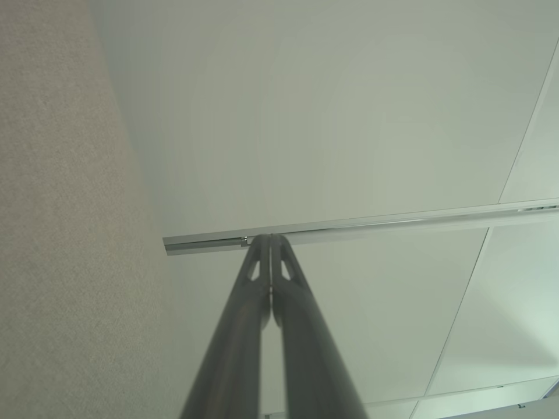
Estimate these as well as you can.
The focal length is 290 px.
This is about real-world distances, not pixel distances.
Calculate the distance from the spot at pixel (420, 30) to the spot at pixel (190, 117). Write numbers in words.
Four hundred seventy-nine millimetres.
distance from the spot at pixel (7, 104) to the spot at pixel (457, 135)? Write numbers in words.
Seven hundred forty-seven millimetres.
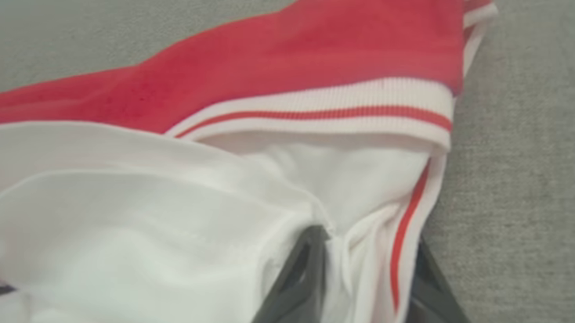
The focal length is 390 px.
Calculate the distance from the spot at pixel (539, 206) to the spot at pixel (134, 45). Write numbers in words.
Two hundred two millimetres.
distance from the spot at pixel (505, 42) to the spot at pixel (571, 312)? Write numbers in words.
Ninety-two millimetres.
